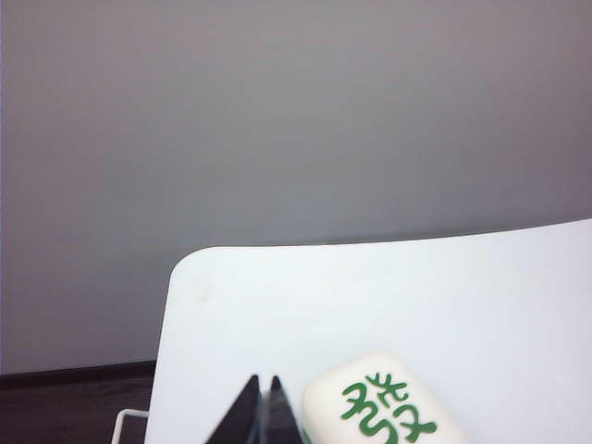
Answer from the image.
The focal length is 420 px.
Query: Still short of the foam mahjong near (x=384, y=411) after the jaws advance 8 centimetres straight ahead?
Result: Yep
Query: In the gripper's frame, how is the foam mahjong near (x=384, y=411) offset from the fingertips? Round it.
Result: Shift 2 inches right, 6 inches down and 4 inches forward.
